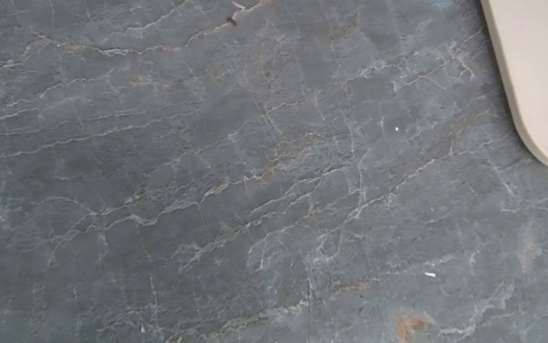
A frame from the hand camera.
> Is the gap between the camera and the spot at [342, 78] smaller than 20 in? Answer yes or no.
Yes.
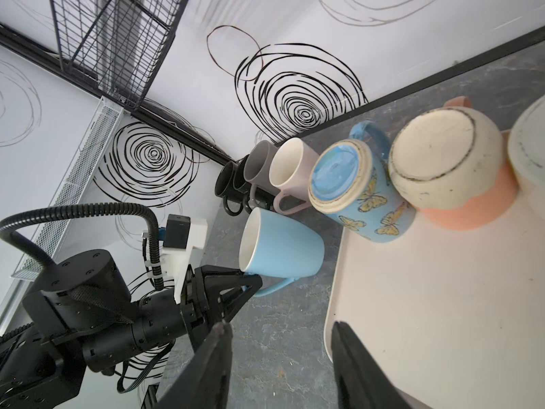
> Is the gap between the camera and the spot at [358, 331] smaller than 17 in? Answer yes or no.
Yes.
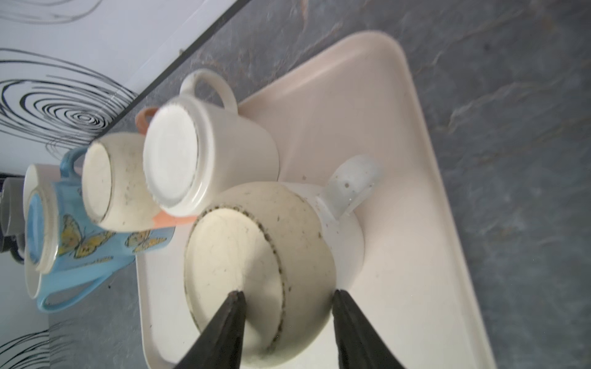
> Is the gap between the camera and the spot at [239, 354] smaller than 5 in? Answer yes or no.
Yes.
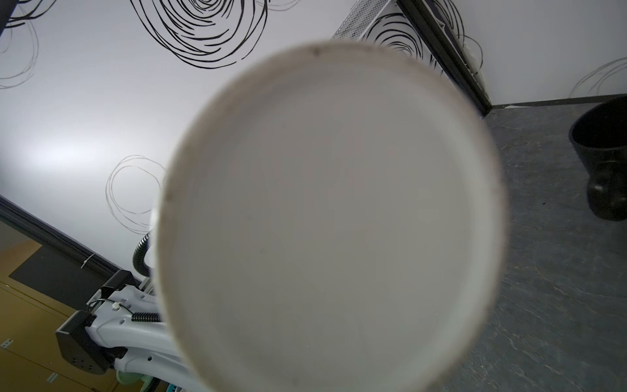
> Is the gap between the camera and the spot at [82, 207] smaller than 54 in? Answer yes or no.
Yes.
